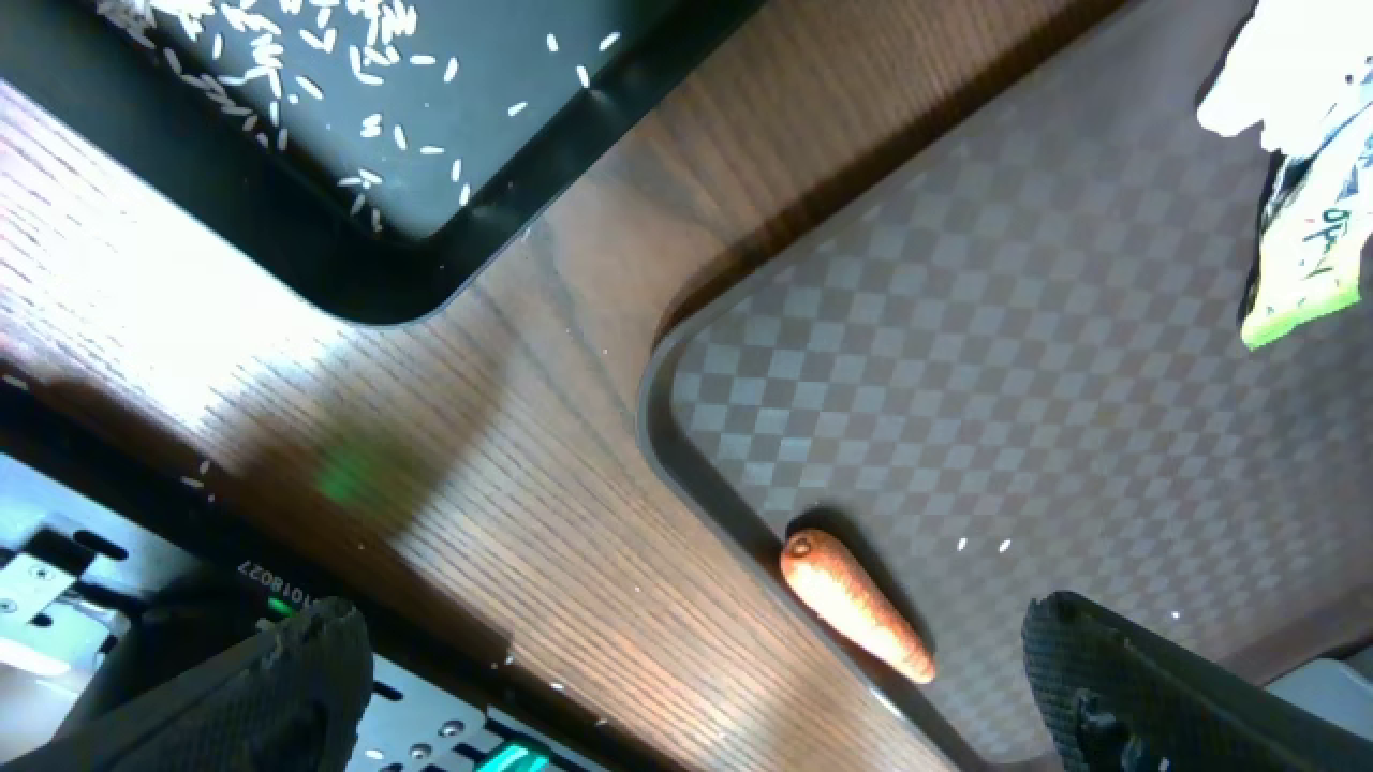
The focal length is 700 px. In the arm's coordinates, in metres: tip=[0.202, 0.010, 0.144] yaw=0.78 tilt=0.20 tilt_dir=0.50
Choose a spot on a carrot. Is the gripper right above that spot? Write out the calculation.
Carrot: pixel (827, 577)
Where the gripper would land: (598, 260)
Offset right in the picture ~ 0.083 m
Offset up in the picture ~ -0.130 m
Picture right, in the arm's axes = (cos(yaw), sin(yaw)) = (cos(0.78), sin(0.78)) = (0.711, 0.703)
Picture up, in the arm's axes = (-sin(yaw), cos(yaw)) = (-0.703, 0.711)
Move = offset right * picture right + offset up * picture up = 0.083 * (0.711, 0.703) + (-0.130) * (-0.703, 0.711) = (0.150, -0.034) m
New position = tip + move = (0.202, 0.010) + (0.150, -0.034) = (0.352, -0.024) m
Length of the move = sqrt(0.150**2 + (-0.034)**2) = 0.154 m
Lined up (within 0.02 m)? 0.154 >= 0.02, so no
